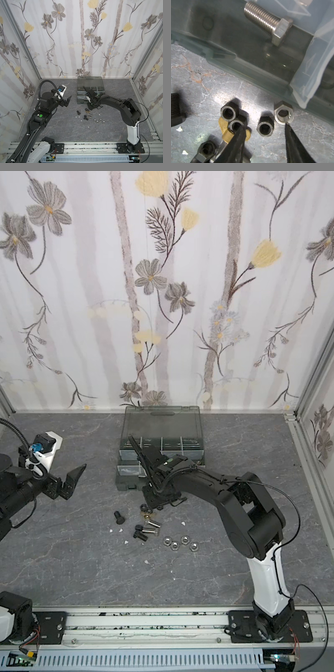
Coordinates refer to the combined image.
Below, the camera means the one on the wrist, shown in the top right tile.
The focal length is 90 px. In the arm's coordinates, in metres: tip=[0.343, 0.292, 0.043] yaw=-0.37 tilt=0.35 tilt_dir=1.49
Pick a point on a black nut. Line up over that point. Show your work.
Black nut: at (265, 127)
Going straight down, the gripper lands at: (268, 118)
Gap right in the image ≈ -0.003 m
Gap up in the image ≈ -0.014 m
Image right, in the arm's axes = (cos(yaw), sin(yaw)) = (cos(-0.37), sin(-0.37)) = (0.932, -0.362)
Image up, in the arm's axes = (-sin(yaw), cos(yaw)) = (0.362, 0.932)
Move = gap right * image right + gap up * image up = -0.003 * (0.932, -0.362) + (-0.014) * (0.362, 0.932) = (-0.008, -0.012) m
Goal = tip + move = (0.343, 0.292) + (-0.008, -0.012) = (0.335, 0.280) m
Length of the move = sqrt((-0.008)^2 + (-0.012)^2) = 0.014 m
Lined up to begin with (within 0.02 m)? 0.014 < 0.02, so yes
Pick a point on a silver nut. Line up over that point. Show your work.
Silver nut: at (283, 115)
Going straight down, the gripper lands at: (268, 118)
Gap right in the image ≈ 0.020 m
Gap up in the image ≈ 0.003 m
Image right, in the arm's axes = (cos(yaw), sin(yaw)) = (cos(-0.37), sin(-0.37)) = (0.932, -0.362)
Image up, in the arm's axes = (-sin(yaw), cos(yaw)) = (0.362, 0.932)
Move = gap right * image right + gap up * image up = 0.020 * (0.932, -0.362) + 0.003 * (0.362, 0.932) = (0.020, -0.004) m
Goal = tip + move = (0.343, 0.292) + (0.020, -0.004) = (0.363, 0.288) m
Length of the move = sqrt(0.020^2 + (-0.004)^2) = 0.02040 m
Lined up to begin with (within 0.02 m)? 0.02040 >= 0.02, so no
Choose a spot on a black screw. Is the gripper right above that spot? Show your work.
Black screw: at (171, 111)
Going straight down, the gripper lands at: (268, 118)
Gap right in the image ≈ -0.130 m
Gap up in the image ≈ 0.006 m
Image right, in the arm's axes = (cos(yaw), sin(yaw)) = (cos(-0.37), sin(-0.37)) = (0.932, -0.362)
Image up, in the arm's axes = (-sin(yaw), cos(yaw)) = (0.362, 0.932)
Move = gap right * image right + gap up * image up = -0.130 * (0.932, -0.362) + 0.006 * (0.362, 0.932) = (-0.119, 0.053) m
Goal = tip + move = (0.343, 0.292) + (-0.119, 0.053) = (0.224, 0.345) m
Length of the move = sqrt((-0.119)^2 + 0.053^2) = 0.130 m
Lined up (within 0.02 m)? 0.130 >= 0.02, so no
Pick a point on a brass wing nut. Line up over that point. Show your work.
Brass wing nut: at (228, 135)
Going straight down, the gripper lands at: (268, 118)
Gap right in the image ≈ -0.052 m
Gap up in the image ≈ -0.021 m
Image right, in the arm's axes = (cos(yaw), sin(yaw)) = (cos(-0.37), sin(-0.37)) = (0.932, -0.362)
Image up, in the arm's axes = (-sin(yaw), cos(yaw)) = (0.362, 0.932)
Move = gap right * image right + gap up * image up = -0.052 * (0.932, -0.362) + (-0.021) * (0.362, 0.932) = (-0.056, -0.001) m
Goal = tip + move = (0.343, 0.292) + (-0.056, -0.001) = (0.287, 0.291) m
Length of the move = sqrt((-0.056)^2 + (-0.001)^2) = 0.056 m
Lined up to begin with (within 0.02 m)? 0.056 >= 0.02, so no
